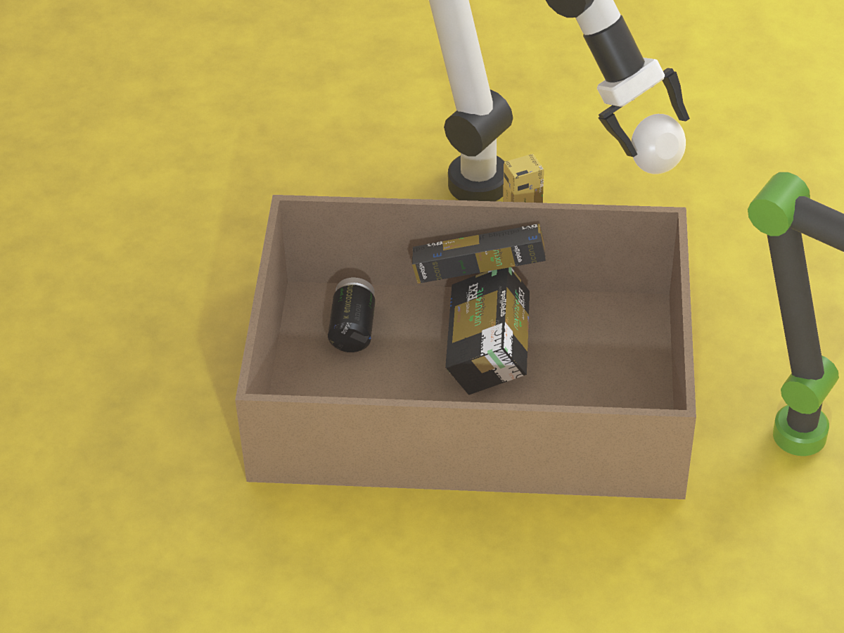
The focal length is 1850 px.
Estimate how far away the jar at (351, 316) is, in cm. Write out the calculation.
Physical span ≈ 11.3 cm
Endpoints: (347, 352), (356, 278)
Apparent span = sqrt((356 - 347)^2 + (352 - 278)^2) = 75 px
Depth = focal length * physical span / apparent span = 1850 * 11.3 / 75 = 278.7 cm
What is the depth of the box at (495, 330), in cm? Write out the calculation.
Physical span ≈ 11.4 cm
Endpoints: (448, 329), (527, 332)
Apparent span = sqrt((527 - 448)^2 + (332 - 329)^2) = 79 px
Depth = focal length * physical span / apparent span = 1850 * 11.4 / 79 = 267.0 cm
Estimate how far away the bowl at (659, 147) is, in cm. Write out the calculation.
Physical span ≈ 8.4 cm
Endpoints: (655, 114), (662, 172)
Apparent span = sqrt((662 - 655)^2 + (172 - 114)^2) = 58 px
Depth = focal length * physical span / apparent span = 1850 * 8.4 / 58 = 267.9 cm
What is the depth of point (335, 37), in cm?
322.8
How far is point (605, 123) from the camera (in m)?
2.587
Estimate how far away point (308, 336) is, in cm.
272.4
